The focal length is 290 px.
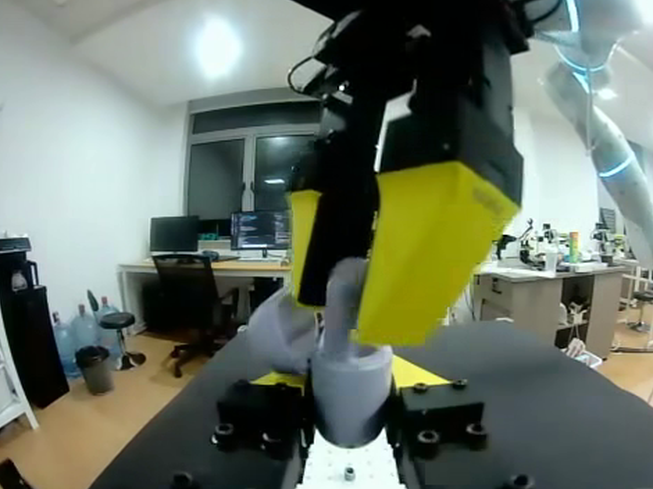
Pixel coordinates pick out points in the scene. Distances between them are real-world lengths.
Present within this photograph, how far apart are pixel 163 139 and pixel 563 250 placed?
4.100m

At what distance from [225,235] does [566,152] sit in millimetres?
4124

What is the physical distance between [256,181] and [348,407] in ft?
10.287

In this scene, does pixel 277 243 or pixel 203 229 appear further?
pixel 203 229

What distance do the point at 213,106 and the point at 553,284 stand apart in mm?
3563

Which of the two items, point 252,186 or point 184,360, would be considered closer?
point 184,360

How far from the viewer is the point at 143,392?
144.5cm

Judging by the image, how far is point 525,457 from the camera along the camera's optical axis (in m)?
0.188

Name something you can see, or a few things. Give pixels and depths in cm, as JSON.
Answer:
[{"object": "case", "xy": [350, 386], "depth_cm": 6.9}]

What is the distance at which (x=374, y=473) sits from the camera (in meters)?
0.215

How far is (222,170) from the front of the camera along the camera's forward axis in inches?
120.06

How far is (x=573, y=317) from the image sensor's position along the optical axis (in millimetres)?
1241

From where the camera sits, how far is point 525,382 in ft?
1.105

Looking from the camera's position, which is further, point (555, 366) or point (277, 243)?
point (277, 243)

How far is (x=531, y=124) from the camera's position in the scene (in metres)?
2.520

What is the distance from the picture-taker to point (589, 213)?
8.213 ft

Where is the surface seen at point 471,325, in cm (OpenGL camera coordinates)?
(35.5, -20.1, -63.7)

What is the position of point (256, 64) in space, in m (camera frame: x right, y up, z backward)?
(-0.663, 1.617, -2.230)
